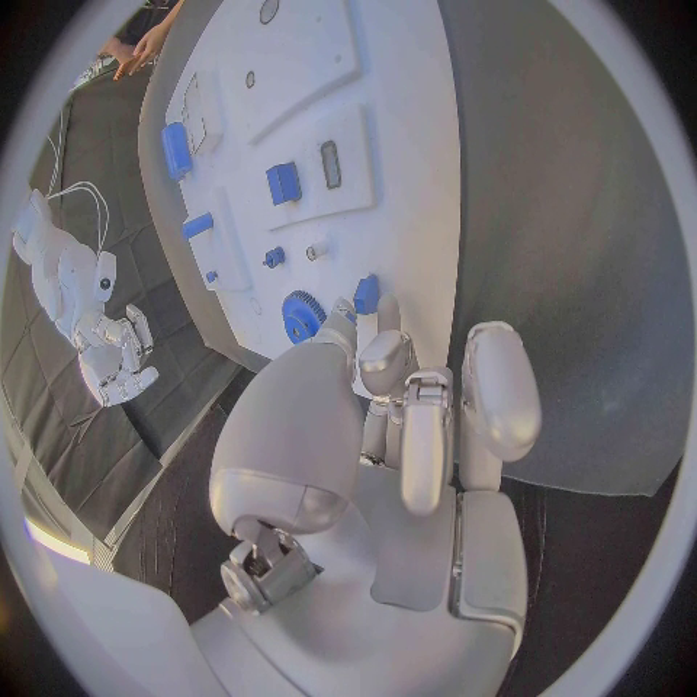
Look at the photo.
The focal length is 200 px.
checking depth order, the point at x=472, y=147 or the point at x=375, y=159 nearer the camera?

That would be the point at x=472, y=147.

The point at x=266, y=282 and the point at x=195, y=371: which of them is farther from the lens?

Farther: the point at x=195, y=371

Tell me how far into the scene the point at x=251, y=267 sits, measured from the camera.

About 8.2 inches.

